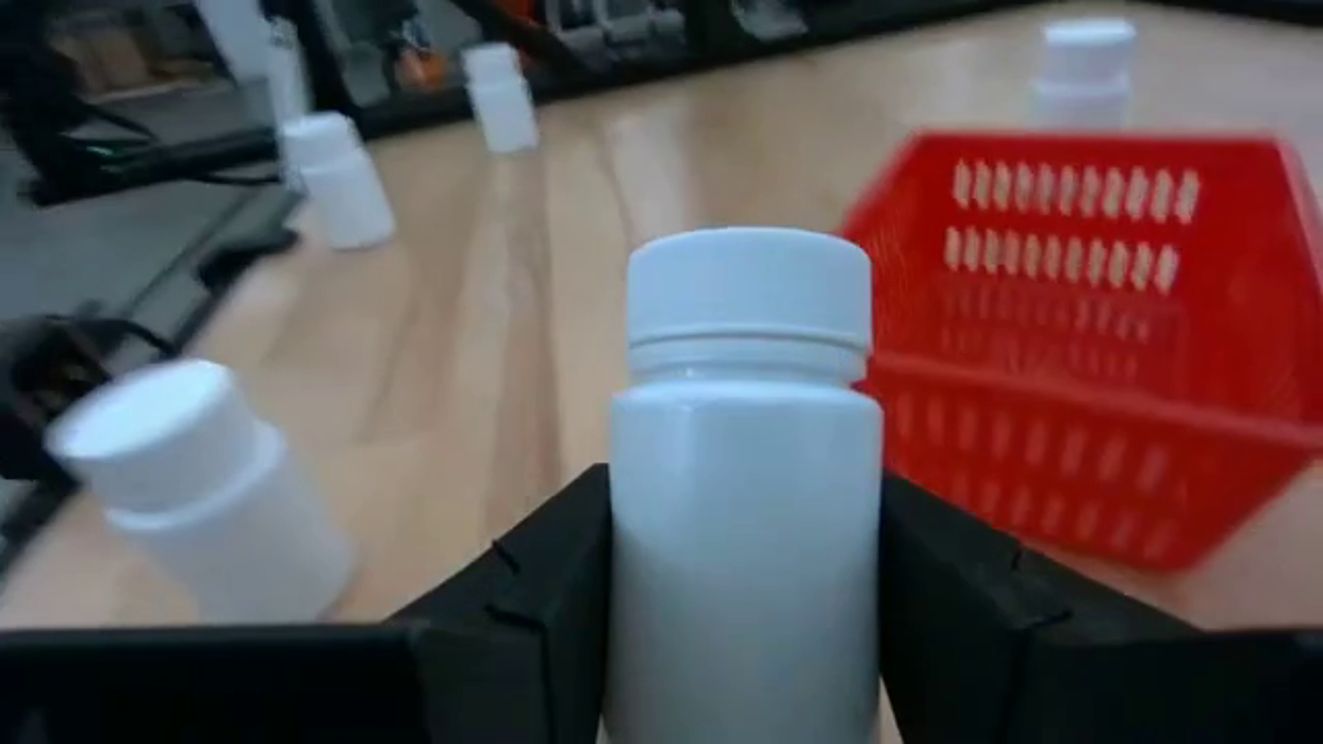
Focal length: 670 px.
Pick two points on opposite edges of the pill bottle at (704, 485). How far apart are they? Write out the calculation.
Actual size ≈ 3.5 cm
Opposite edges: (610, 484), (878, 488)
Apparent size = √((878 − 610)² + (488 − 484)²) = 268 px
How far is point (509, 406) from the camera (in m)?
0.254
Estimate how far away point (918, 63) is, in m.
0.552
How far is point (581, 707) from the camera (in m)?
0.078
